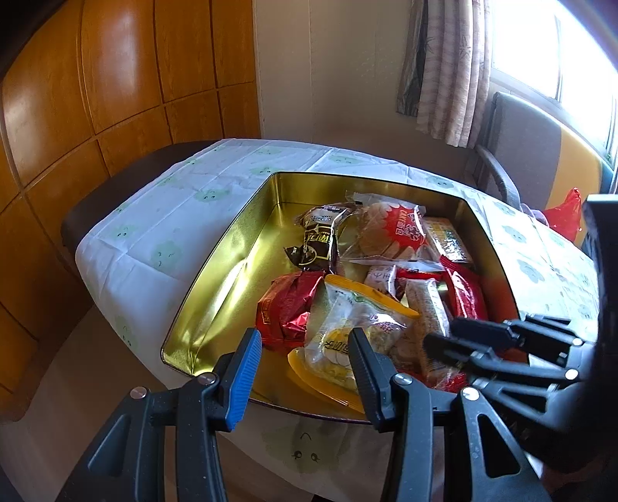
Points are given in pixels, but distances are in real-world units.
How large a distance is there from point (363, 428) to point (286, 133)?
5.660 ft

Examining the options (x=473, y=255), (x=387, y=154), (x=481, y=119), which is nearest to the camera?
(x=473, y=255)

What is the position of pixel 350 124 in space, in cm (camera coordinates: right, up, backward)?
(28.1, 88.2, -123.2)

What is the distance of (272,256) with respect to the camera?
10.49 inches

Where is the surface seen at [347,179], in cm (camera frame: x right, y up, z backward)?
(5.8, 11.8, -29.2)

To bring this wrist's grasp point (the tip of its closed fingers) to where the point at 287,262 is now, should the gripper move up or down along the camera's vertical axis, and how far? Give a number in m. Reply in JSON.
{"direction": "up", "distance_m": 0.043}

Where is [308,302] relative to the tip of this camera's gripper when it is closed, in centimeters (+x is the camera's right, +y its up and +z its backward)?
(0.4, 0.9, -5.5)

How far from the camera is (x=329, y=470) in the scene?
0.424 feet

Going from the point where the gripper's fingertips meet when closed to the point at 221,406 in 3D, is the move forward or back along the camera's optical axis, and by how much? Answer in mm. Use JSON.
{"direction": "back", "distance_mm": 64}

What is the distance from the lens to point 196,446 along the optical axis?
0.045 meters

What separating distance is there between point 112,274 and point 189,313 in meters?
0.196

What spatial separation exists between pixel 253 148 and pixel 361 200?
1.313ft

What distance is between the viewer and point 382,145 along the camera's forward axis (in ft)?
4.009

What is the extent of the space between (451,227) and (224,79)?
1.482m

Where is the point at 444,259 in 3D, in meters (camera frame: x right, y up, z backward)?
(0.146, 0.011, -0.216)

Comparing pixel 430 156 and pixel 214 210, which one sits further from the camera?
pixel 430 156

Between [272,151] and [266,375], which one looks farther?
[272,151]

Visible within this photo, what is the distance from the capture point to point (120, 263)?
0.267 meters

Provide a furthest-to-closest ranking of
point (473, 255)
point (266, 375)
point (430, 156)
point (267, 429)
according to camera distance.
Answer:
point (430, 156) > point (473, 255) > point (266, 375) > point (267, 429)

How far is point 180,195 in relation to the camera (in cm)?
38.7

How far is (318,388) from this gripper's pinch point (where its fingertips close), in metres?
0.059

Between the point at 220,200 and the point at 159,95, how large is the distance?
0.973 metres

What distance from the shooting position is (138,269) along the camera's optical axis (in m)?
0.258

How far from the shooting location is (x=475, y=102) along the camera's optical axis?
662mm

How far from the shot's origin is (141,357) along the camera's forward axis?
203 mm

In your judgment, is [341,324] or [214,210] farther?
[214,210]

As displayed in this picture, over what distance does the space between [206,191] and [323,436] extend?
0.407 metres
